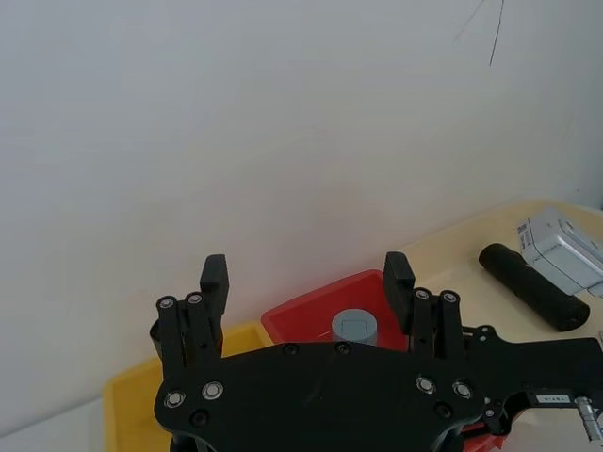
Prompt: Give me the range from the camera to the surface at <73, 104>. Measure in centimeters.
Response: ~34.5 centimeters

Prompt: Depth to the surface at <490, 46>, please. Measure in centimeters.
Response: ~56.3 centimeters

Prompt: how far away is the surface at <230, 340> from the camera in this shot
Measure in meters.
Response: ~0.472 meters

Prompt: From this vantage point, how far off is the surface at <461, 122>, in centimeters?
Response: ~59.2 centimeters

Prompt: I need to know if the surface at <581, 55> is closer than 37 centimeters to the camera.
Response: nope

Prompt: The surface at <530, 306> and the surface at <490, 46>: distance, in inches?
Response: ~15.8 inches

